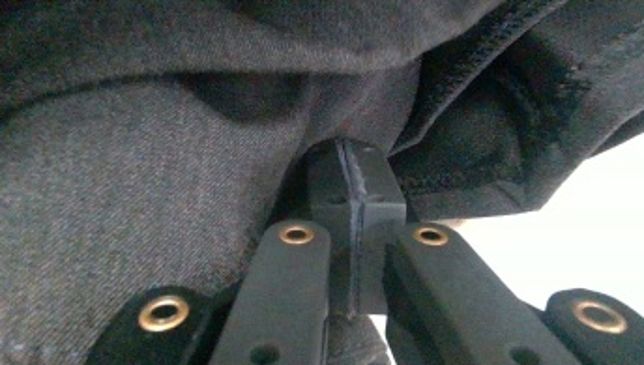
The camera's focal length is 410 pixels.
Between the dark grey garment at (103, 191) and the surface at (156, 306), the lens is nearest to the surface at (156, 306).
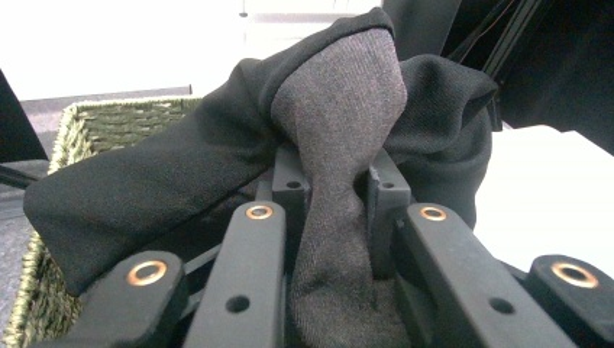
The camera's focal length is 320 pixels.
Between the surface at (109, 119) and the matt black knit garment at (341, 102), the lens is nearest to the matt black knit garment at (341, 102).
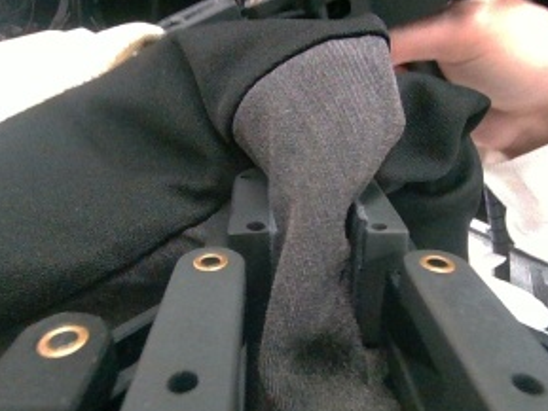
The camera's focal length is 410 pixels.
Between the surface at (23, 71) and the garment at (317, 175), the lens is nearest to the garment at (317, 175).
